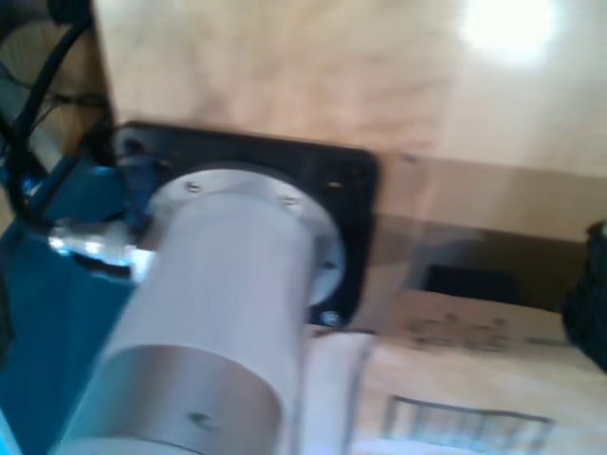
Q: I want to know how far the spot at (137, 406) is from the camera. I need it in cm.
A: 22.1
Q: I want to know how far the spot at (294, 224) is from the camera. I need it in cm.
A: 32.0
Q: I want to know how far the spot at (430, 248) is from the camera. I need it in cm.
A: 34.6
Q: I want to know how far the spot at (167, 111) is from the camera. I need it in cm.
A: 30.9
